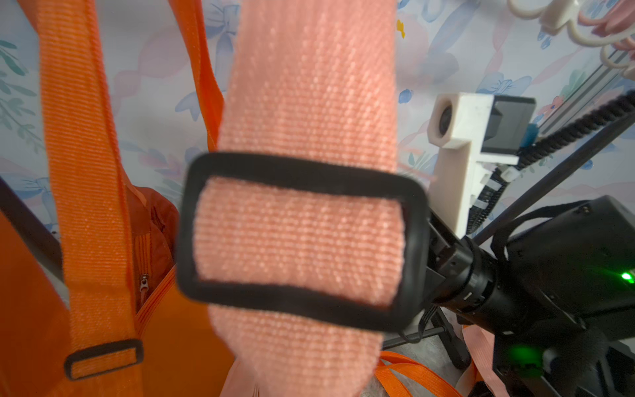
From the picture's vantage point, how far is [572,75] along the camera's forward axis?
0.508 meters

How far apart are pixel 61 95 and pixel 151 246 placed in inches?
9.36

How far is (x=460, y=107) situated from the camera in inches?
5.10

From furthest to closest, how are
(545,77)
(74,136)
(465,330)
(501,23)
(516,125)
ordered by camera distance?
1. (545,77)
2. (465,330)
3. (501,23)
4. (516,125)
5. (74,136)

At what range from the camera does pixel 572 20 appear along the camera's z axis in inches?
5.77

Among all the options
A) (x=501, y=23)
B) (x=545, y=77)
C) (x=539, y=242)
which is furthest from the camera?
(x=545, y=77)

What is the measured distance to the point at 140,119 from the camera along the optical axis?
0.328 m

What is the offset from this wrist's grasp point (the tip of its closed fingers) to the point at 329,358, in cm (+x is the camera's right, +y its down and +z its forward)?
(0.4, -1.6, -4.2)

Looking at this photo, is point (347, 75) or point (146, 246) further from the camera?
point (146, 246)

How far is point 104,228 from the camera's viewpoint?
10.2 centimetres

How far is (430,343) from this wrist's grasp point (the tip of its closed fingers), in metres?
0.502

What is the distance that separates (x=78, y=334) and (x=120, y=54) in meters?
0.307

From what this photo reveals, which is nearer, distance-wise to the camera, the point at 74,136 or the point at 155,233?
the point at 74,136

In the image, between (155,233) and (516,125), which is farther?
(155,233)

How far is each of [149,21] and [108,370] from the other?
329mm

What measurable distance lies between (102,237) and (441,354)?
22.86 inches

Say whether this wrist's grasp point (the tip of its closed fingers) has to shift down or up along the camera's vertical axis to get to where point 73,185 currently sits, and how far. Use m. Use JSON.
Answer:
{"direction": "up", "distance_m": 0.057}

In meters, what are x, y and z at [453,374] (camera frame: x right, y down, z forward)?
(0.280, 0.320, 0.440)

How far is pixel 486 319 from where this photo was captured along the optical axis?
17.2cm

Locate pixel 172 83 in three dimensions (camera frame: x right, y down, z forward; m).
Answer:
(-0.196, -0.155, 0.310)

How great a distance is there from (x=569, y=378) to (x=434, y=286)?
4.68 inches

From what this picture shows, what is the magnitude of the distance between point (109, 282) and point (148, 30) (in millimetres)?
295

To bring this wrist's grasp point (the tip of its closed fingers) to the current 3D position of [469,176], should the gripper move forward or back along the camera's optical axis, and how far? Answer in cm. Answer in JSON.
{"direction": "forward", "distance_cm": 4.4}

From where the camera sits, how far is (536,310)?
16.6 centimetres

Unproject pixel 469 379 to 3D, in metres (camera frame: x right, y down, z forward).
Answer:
(0.296, 0.312, 0.417)

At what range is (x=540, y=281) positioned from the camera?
14.7 centimetres

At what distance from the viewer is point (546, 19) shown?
14.8 centimetres
